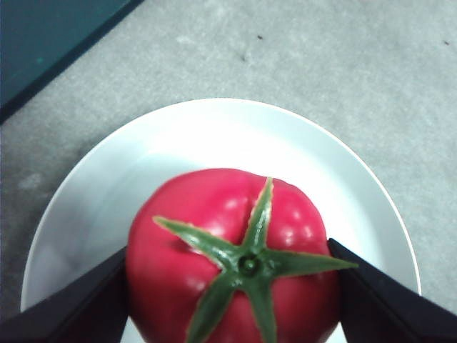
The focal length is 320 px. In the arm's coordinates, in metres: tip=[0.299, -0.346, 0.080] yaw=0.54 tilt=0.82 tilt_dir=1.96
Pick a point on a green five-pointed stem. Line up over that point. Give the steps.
Green five-pointed stem: pixel (248, 264)
Spot straight below the gripper: (236, 249)
Gap right in the picture ≈ 0.001 m
Gap up in the picture ≈ -0.009 m
Picture right, in the arm's axes = (cos(yaw), sin(yaw)) = (cos(0.54), sin(0.54)) = (0.858, 0.514)
Picture up, in the arm's axes = (-sin(yaw), cos(yaw)) = (-0.514, 0.858)
Move = gap right × picture right + gap up × picture up = 0.001 × (0.858, 0.514) + (-0.009) × (-0.514, 0.858) = (0.005, -0.007) m
Goal = tip + move = (0.299, -0.346) + (0.005, -0.007) = (0.304, -0.353) m
Length of the move = √(0.005² + (-0.007)²) = 0.009 m
Lined up before the move (within 0.02 m)? 0.009 < 0.02, so yes
